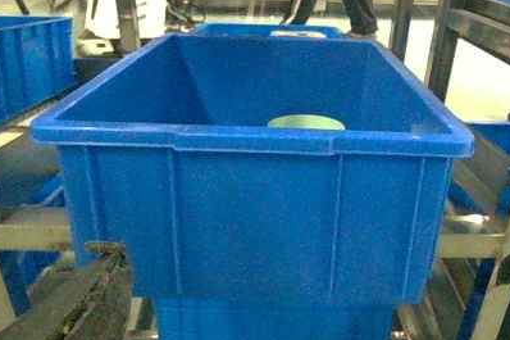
- Would lining up on the large blue crate located at (226, 207) mean heading right? Reply YES or NO.
= NO
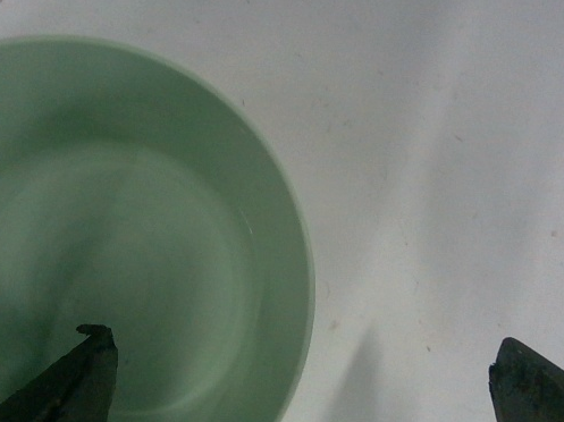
- Would lining up on the pale mint-green bowl mean heading right? Reply YES or NO.
= NO
